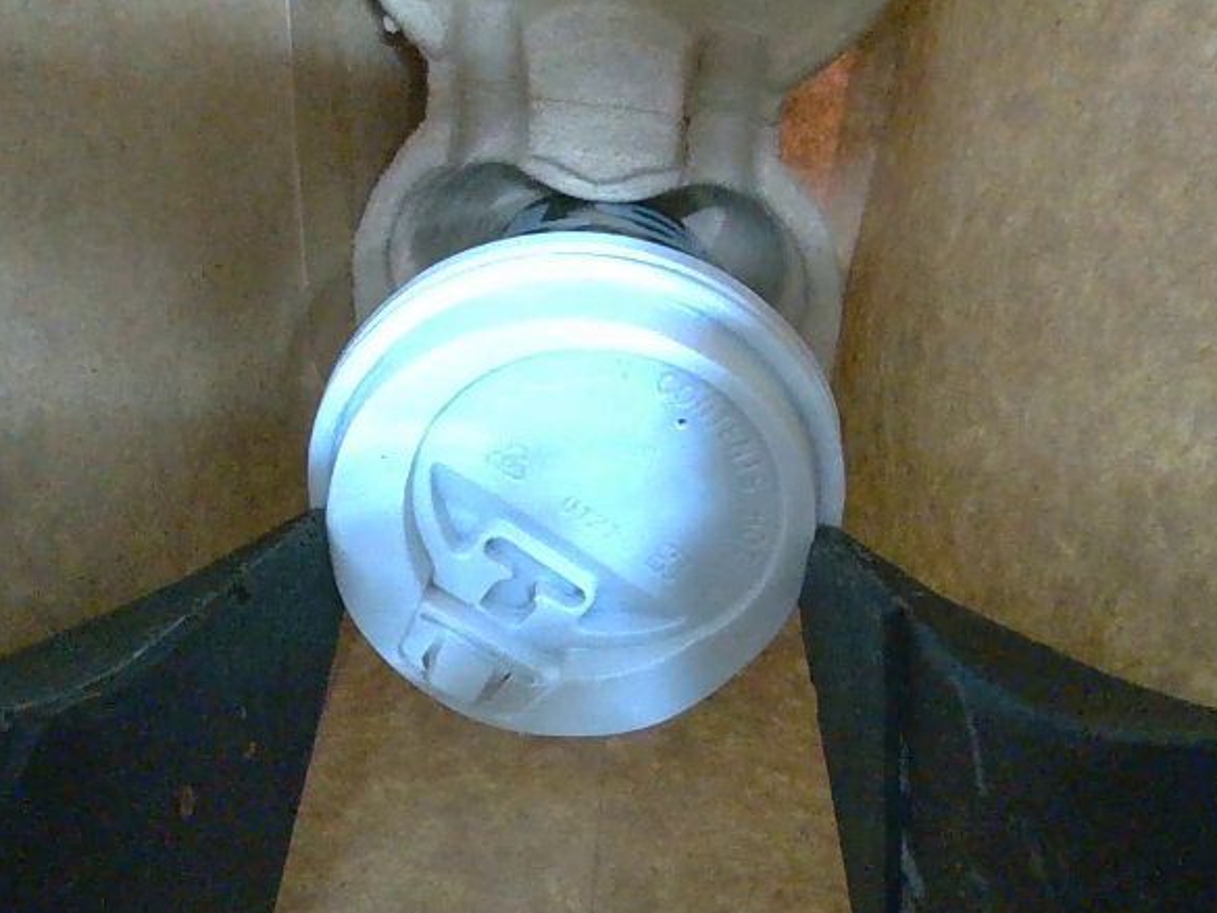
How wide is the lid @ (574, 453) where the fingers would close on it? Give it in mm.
77

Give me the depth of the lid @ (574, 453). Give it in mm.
131

